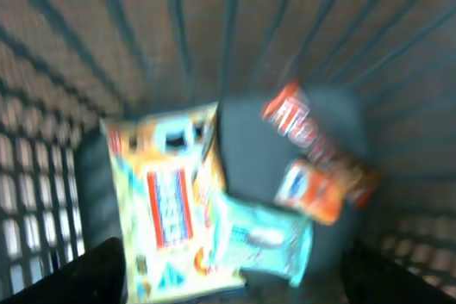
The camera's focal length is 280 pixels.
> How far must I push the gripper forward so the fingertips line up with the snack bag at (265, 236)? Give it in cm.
About 17.6 centimeters, forward only.
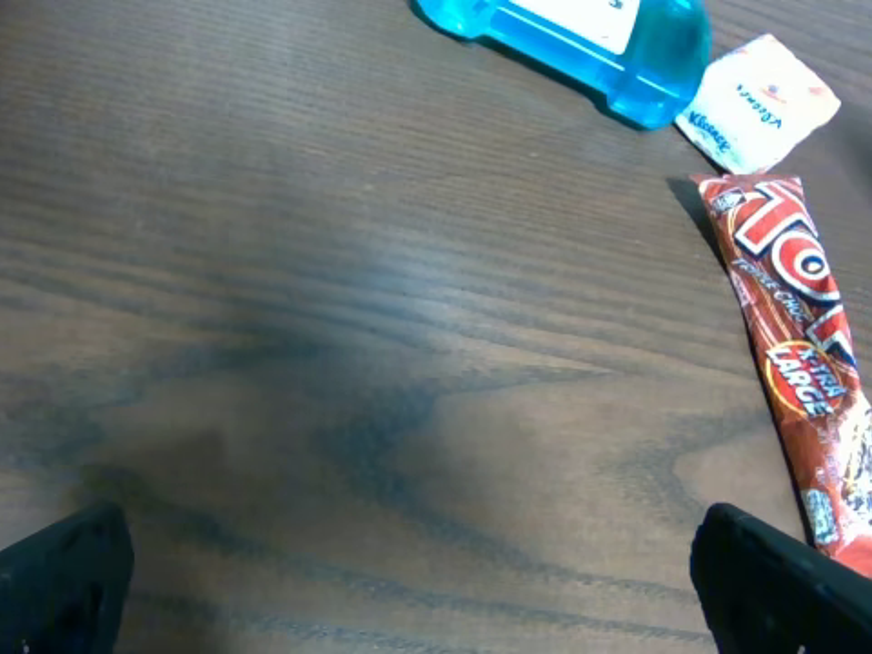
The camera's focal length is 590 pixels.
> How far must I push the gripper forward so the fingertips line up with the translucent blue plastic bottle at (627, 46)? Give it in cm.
About 21.3 centimeters, forward only.
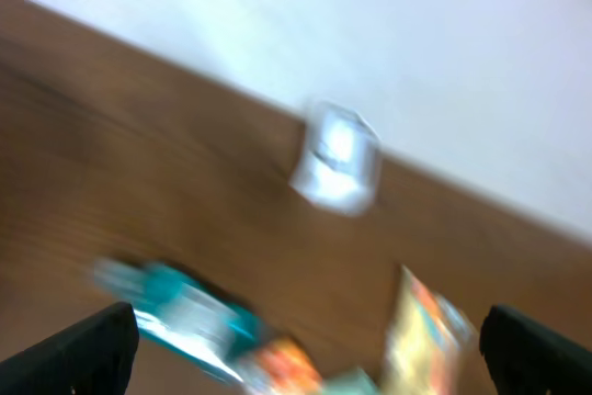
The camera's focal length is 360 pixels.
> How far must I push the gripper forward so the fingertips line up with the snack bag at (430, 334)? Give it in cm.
About 27.3 centimeters, forward only.
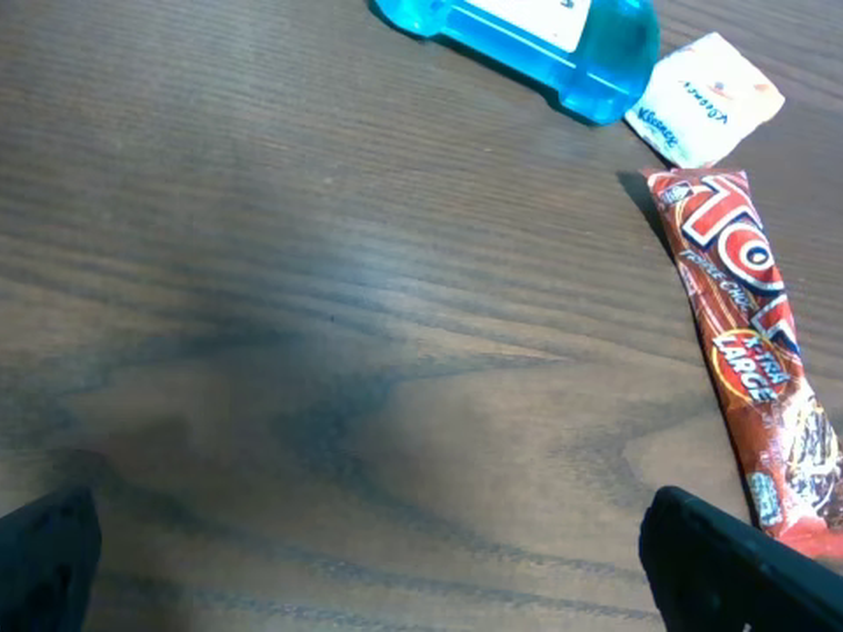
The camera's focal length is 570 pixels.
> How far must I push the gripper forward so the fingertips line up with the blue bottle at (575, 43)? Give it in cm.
About 20.7 centimeters, forward only.
